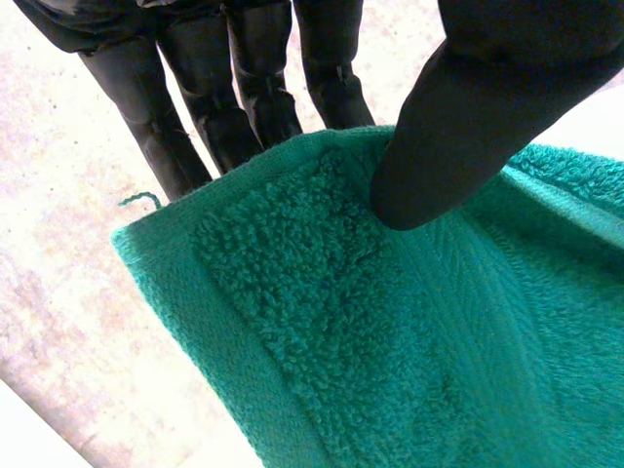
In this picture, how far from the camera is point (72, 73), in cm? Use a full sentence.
Point (72, 73) lies at roughly 60.3 centimetres from the camera.
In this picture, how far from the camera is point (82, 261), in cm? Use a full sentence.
Point (82, 261) lies at roughly 61.0 centimetres from the camera.
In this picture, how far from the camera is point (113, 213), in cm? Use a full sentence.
Point (113, 213) lies at roughly 62.2 centimetres from the camera.
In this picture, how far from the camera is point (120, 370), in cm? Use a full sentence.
Point (120, 370) lies at roughly 62.6 centimetres from the camera.
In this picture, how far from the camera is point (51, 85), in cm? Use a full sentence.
Point (51, 85) lies at roughly 59.6 centimetres from the camera.
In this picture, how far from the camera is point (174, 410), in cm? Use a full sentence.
Point (174, 410) lies at roughly 64.9 centimetres from the camera.
